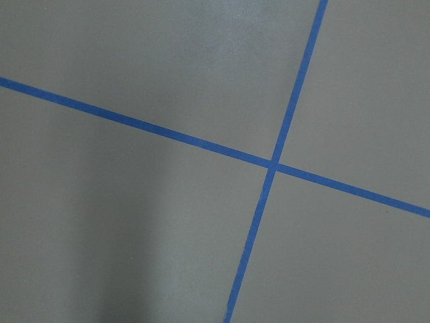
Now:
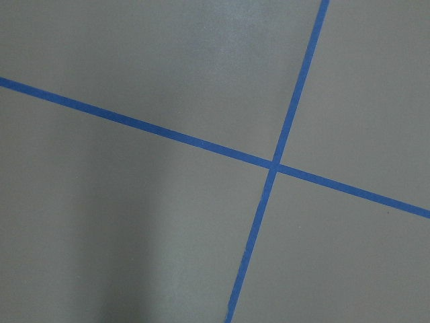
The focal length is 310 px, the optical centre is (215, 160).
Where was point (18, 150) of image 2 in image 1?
[17, 150]
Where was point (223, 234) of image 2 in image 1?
[222, 233]
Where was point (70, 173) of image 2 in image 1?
[69, 172]
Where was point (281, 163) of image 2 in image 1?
[280, 162]
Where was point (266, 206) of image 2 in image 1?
[265, 206]
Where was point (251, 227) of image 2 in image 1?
[250, 227]
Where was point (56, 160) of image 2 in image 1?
[56, 160]
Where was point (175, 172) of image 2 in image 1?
[174, 172]
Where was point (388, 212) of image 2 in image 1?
[387, 212]
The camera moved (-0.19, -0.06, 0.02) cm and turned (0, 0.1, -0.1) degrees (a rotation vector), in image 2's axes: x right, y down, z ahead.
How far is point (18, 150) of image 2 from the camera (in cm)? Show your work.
Same point in image 1: (17, 150)
Lens distortion: small
Without the rotation = (17, 150) rotated by (0, -0.1, 0.1) degrees = (16, 150)
Disparity in x = 16 − 18 = -2 px, too small to triangulate
Depth by eye ≈ 35.5 cm
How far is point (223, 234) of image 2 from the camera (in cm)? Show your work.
Same point in image 1: (222, 233)
Lens distortion: small
Without the rotation = (222, 233) rotated by (0, -0.1, 0.1) degrees = (221, 233)
Disparity in x = 221 − 223 = -2 px, too small to triangulate
Depth by eye ≈ 38.1 cm
